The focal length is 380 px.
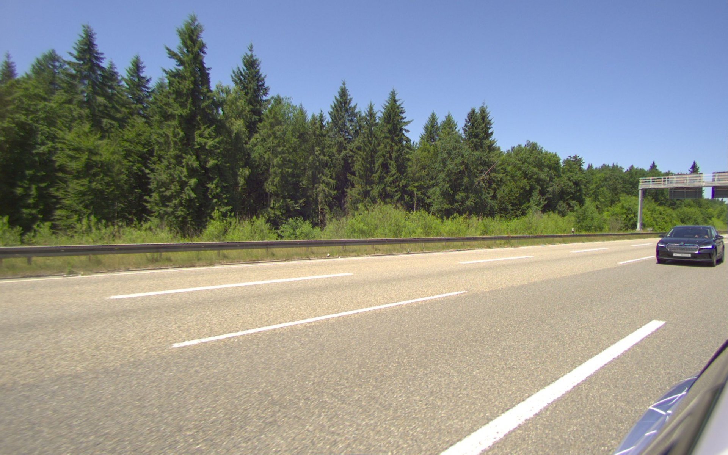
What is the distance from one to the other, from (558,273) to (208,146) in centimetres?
3951

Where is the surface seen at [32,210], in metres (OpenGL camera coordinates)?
(-34.45, 1.28, -39.68)

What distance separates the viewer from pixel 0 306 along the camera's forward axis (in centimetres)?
658

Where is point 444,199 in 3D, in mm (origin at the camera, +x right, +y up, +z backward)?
(15303, 4028, -67159)

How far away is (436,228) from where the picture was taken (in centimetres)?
3038

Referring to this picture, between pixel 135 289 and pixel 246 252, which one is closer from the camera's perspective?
pixel 135 289

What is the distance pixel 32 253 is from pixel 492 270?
1385 cm

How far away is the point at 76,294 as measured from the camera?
7822mm

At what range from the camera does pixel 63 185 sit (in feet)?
133

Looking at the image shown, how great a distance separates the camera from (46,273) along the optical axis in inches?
412

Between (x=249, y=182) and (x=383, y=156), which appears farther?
(x=383, y=156)

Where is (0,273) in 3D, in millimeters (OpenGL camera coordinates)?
(-9499, -1294, -9976)

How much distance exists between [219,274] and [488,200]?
223 ft

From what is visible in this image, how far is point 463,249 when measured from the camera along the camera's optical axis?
912 inches

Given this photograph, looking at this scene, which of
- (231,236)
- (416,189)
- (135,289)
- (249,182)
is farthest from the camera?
(416,189)

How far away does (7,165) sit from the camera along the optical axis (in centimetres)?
3885

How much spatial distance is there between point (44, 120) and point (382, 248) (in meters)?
42.7

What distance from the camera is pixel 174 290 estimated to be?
27.0 ft

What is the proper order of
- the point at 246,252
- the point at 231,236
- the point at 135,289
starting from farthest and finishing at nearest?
the point at 231,236, the point at 246,252, the point at 135,289

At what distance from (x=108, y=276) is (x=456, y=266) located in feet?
36.5

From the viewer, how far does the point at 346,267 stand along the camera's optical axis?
13079 mm

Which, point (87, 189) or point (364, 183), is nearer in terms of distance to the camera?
point (87, 189)

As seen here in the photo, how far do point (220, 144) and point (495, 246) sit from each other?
36117mm
